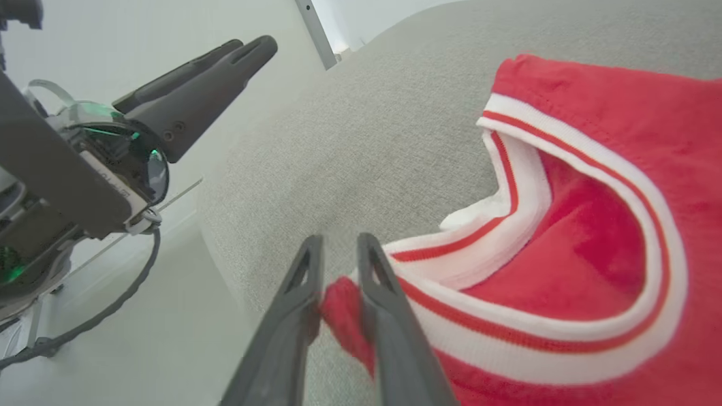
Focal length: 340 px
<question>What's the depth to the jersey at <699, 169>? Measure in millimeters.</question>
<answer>110 millimetres</answer>
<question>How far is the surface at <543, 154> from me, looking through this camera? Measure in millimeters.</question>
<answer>146 millimetres</answer>
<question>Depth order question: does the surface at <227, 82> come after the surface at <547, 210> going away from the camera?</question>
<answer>Yes</answer>
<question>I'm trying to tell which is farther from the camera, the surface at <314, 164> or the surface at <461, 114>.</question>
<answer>The surface at <314, 164></answer>
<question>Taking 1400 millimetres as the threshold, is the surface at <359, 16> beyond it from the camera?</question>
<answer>No</answer>
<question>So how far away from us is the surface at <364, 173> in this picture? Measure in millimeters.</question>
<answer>276 millimetres</answer>
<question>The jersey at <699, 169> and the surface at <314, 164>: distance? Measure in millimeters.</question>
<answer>267 millimetres</answer>
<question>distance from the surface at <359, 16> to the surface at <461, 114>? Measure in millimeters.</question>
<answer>840 millimetres</answer>
